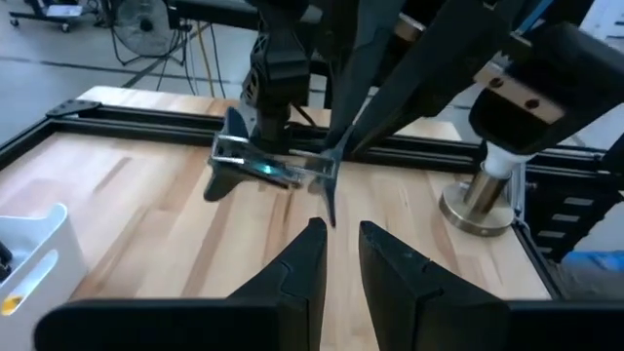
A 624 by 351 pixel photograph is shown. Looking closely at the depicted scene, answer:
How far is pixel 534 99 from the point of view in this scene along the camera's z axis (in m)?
0.152

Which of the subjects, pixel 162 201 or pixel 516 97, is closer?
pixel 516 97

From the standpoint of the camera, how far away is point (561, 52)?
13.8cm

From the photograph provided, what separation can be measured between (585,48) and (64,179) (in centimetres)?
56.1

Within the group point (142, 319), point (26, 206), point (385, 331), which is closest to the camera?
point (142, 319)

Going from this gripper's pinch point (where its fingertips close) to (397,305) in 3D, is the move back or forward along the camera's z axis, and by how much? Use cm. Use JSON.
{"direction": "back", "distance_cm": 4.1}

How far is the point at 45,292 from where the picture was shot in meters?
0.277

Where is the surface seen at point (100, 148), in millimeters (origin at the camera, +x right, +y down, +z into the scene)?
(-342, -48, 501)

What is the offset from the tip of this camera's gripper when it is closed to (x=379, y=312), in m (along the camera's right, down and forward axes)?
(0.006, 0.015, -0.030)

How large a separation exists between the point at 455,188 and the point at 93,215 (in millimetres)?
501

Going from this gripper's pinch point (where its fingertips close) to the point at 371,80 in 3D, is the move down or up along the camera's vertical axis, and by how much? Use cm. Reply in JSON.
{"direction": "up", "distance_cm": 5.9}

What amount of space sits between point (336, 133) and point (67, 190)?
461 mm

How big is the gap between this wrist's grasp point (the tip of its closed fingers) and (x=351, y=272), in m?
0.279

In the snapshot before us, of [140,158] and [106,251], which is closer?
[106,251]

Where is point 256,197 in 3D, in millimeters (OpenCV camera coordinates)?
(-83, 27, 454)

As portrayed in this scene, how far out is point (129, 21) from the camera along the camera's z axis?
267.6cm

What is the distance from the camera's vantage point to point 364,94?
0.414 ft

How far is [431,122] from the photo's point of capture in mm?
653

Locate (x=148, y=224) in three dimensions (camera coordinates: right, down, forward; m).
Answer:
(-0.212, 0.059, 0.402)

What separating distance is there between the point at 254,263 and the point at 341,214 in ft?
0.453

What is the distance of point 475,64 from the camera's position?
0.135m

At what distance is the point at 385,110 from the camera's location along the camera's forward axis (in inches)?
4.95

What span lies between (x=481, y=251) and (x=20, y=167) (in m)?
0.651

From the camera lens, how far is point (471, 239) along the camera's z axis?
1.384ft

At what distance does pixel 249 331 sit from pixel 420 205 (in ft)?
1.524

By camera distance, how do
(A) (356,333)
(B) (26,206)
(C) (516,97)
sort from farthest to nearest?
(B) (26,206) > (A) (356,333) > (C) (516,97)

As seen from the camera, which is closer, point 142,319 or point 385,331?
point 142,319
